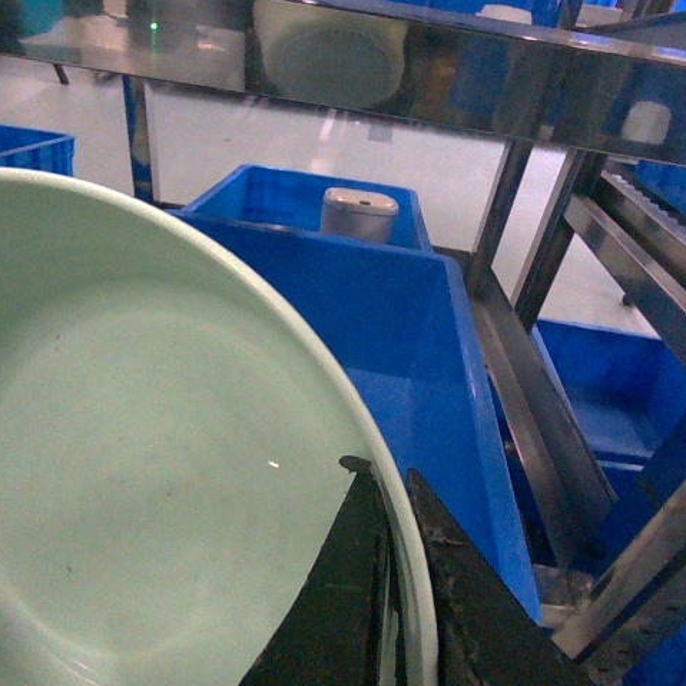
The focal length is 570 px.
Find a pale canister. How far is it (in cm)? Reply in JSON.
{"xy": [358, 218], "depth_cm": 97.4}
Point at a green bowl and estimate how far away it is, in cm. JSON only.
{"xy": [96, 457], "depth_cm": 11.7}
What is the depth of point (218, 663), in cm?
11.1
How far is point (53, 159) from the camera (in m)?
1.035
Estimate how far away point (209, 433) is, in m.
0.112
